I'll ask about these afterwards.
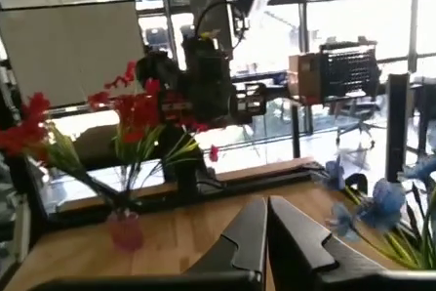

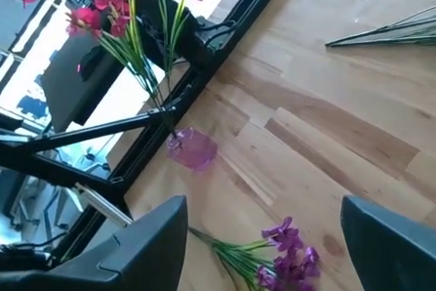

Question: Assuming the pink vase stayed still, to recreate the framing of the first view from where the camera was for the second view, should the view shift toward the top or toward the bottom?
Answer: toward the top

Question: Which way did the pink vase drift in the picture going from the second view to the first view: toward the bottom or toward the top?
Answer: toward the bottom

